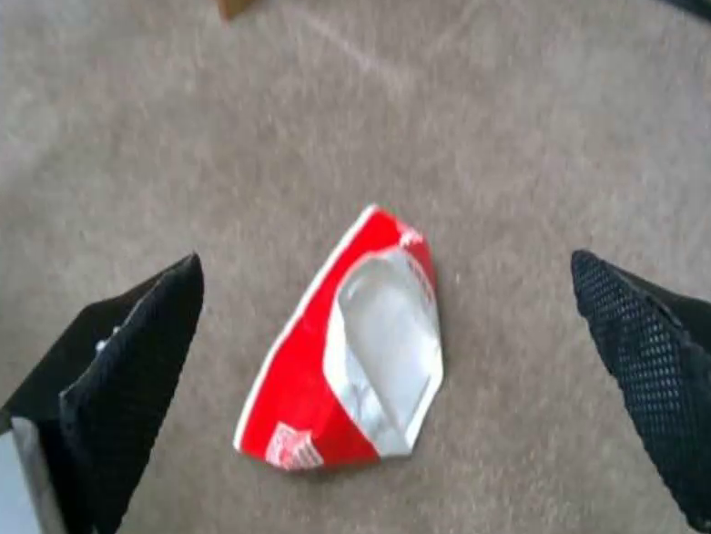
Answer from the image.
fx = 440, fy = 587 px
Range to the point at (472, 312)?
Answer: 31.5 centimetres
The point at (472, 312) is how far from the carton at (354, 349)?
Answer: 10.5 centimetres
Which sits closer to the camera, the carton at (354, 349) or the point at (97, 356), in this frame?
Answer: The point at (97, 356)
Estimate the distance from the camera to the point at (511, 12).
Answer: 44.8 centimetres
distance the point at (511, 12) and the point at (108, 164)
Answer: 39.7 centimetres
